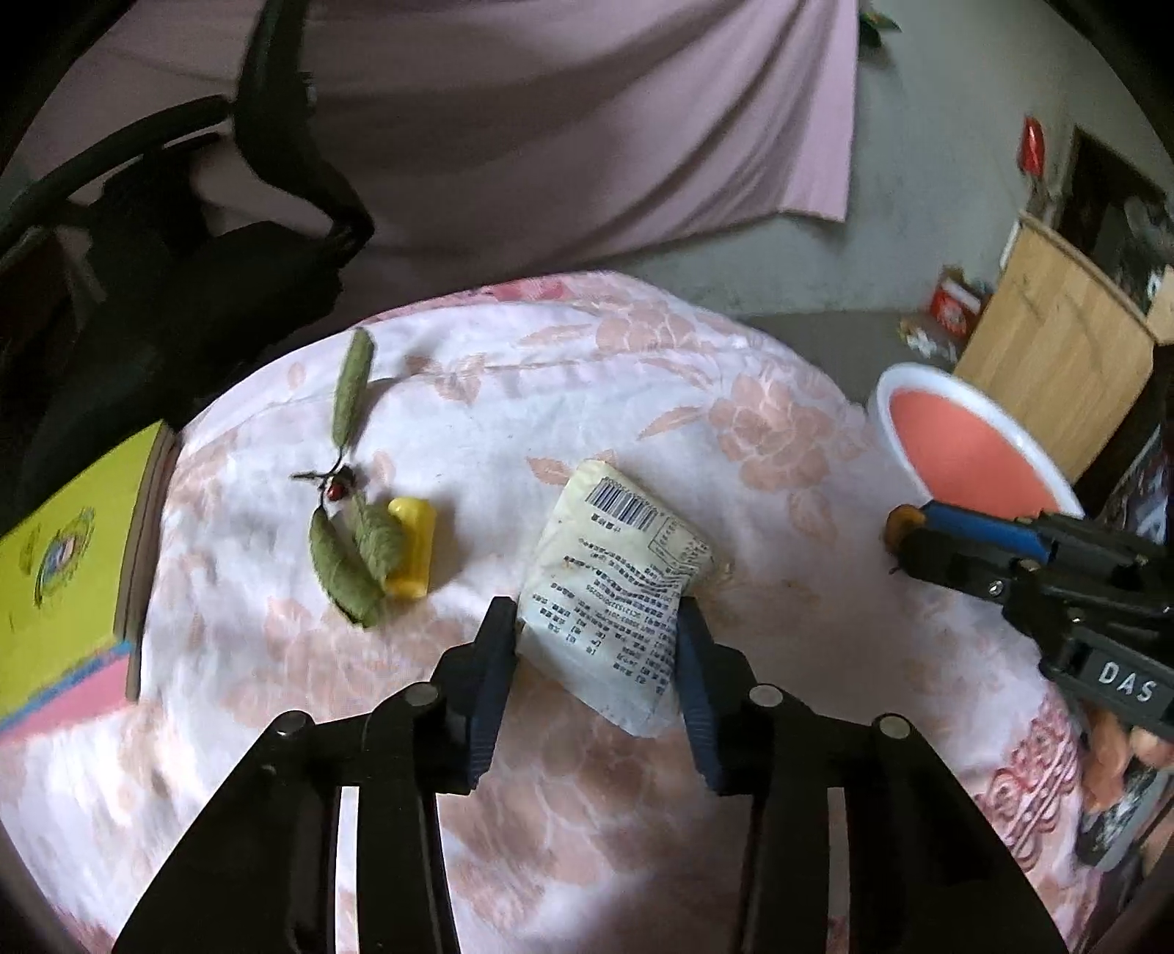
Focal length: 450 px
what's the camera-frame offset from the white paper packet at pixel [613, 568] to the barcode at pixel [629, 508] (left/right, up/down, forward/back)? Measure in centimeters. right 0.5 cm, up 1.6 cm, forward 1.1 cm
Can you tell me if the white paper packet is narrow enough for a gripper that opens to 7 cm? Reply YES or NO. YES
